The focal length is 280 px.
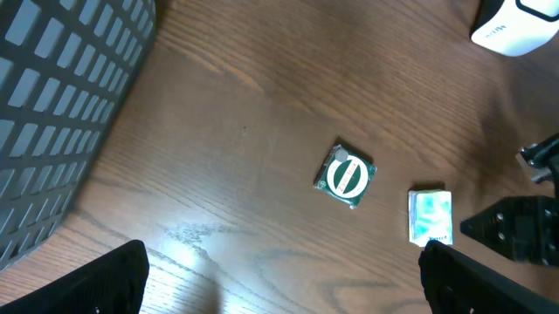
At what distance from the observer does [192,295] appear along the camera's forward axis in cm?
37.6

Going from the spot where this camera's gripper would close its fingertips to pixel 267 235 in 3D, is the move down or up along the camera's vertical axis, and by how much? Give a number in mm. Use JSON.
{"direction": "down", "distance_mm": 72}

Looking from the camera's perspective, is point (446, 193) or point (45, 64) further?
point (446, 193)

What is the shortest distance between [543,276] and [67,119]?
0.659 metres

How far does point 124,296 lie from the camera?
8.6 cm

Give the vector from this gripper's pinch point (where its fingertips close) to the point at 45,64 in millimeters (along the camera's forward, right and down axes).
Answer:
(94, -158, -97)

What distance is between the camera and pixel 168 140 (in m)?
0.374

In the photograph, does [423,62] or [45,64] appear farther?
[423,62]

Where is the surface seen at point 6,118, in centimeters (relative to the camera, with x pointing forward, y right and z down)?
(17.6, -17.3, -2.5)

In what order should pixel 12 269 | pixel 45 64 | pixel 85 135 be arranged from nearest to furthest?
pixel 45 64 < pixel 85 135 < pixel 12 269

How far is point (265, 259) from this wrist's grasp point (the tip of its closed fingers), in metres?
0.312

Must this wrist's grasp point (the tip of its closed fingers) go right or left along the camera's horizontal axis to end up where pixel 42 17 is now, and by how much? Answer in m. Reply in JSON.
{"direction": "left", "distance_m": 0.144}

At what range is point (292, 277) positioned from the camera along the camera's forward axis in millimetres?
392

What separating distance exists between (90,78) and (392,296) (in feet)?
1.498

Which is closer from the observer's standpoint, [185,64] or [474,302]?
[474,302]

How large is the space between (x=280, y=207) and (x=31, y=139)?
272mm

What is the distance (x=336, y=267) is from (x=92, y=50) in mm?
378

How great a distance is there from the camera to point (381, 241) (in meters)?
0.407

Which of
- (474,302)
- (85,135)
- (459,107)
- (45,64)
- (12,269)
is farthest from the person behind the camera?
(459,107)

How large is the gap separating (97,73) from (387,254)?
416 millimetres

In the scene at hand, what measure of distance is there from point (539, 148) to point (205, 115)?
391 millimetres

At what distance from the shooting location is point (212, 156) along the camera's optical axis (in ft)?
1.249

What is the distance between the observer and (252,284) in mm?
385

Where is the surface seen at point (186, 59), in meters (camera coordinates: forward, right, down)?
(0.378, -0.128, -0.131)

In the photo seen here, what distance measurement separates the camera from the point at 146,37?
32.6 cm

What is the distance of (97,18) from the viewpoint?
0.222 meters

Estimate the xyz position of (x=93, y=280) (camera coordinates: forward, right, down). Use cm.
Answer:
(7.2, -4.9, 3.2)
